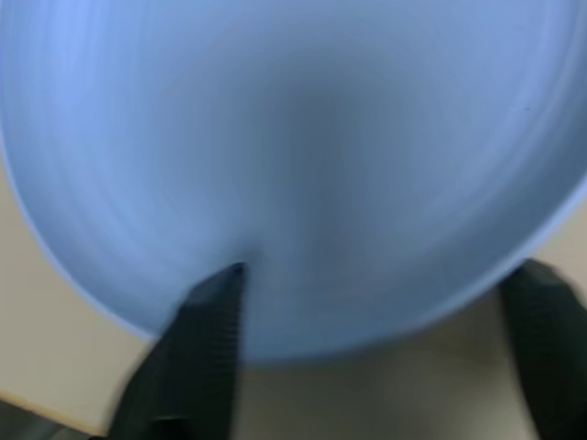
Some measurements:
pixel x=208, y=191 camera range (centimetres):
17
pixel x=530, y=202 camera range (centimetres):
13
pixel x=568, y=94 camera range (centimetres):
13
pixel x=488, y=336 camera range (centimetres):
14
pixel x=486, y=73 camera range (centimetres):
15
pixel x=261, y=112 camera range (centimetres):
17
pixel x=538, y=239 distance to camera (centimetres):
11
